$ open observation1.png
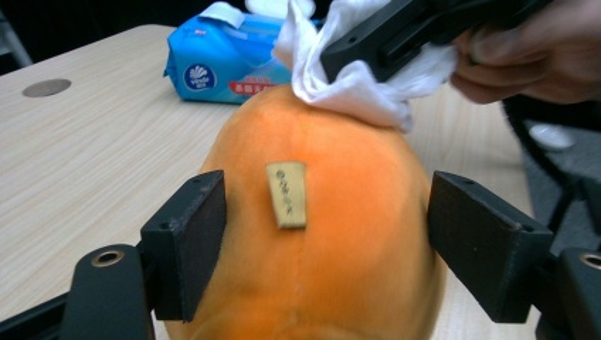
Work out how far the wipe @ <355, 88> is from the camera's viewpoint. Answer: Depth: 10.2 centimeters.
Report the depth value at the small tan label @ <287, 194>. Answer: 7.9 centimeters.
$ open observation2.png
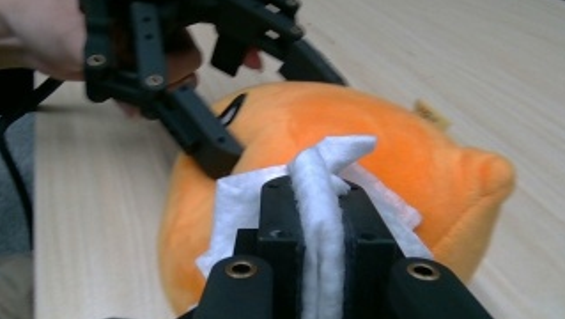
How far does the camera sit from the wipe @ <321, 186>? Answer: 8.7 centimeters, roughly.
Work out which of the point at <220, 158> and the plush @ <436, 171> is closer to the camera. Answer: The plush @ <436, 171> is closer to the camera.
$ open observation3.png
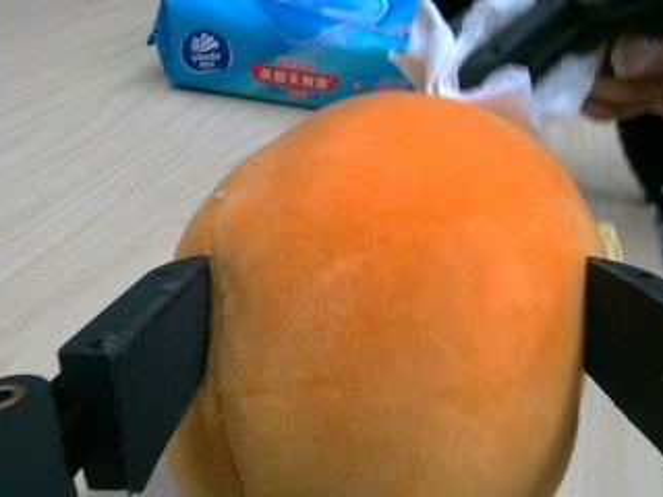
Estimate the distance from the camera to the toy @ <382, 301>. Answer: The camera is 7.9 centimeters from the toy @ <382, 301>.
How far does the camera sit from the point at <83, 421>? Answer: Approximately 6.2 centimeters.
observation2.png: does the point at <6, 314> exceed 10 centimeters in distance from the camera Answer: Yes.
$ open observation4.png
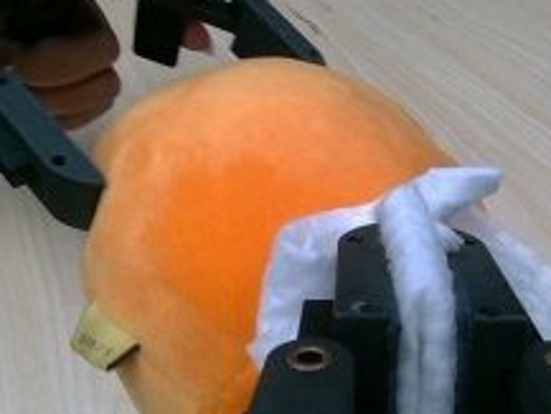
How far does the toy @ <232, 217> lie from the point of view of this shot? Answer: Estimated at 12.3 centimeters.
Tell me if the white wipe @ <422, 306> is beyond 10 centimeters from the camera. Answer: No.
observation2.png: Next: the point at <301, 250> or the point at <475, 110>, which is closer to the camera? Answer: Going with the point at <301, 250>.
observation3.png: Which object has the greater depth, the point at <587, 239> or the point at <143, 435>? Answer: The more distant is the point at <587, 239>.
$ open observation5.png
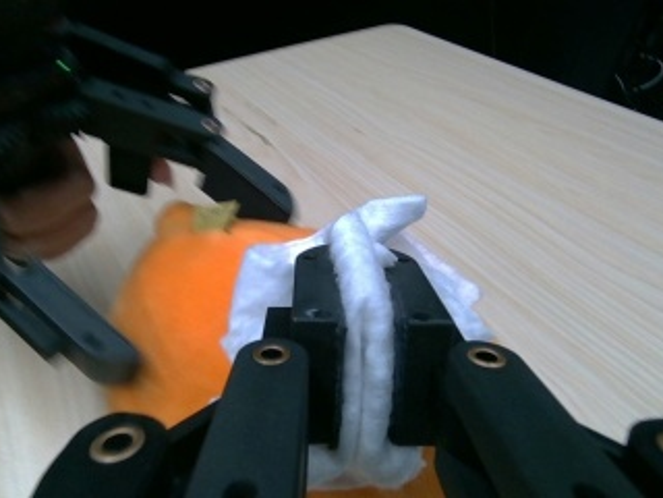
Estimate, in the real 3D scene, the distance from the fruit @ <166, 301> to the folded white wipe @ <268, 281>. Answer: roughly 3.4 centimeters
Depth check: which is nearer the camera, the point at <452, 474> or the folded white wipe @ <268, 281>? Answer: It looks like the point at <452, 474> is nearer.
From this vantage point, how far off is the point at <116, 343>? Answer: About 11.4 centimeters from the camera.
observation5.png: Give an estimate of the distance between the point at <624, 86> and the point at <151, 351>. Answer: Just about 185.8 centimeters.
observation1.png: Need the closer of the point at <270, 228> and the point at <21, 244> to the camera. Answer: The point at <270, 228> is nearer the lens.
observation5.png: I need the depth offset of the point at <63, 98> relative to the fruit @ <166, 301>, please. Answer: Roughly 3.4 centimeters.
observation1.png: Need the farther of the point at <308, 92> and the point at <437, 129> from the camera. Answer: The point at <437, 129> sits farther back.
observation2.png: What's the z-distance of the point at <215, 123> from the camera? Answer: The depth is 14.9 centimeters.
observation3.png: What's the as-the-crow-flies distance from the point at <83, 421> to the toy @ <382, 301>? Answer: ~4.8 centimeters
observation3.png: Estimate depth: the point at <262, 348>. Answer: Its depth is about 8.2 centimeters.
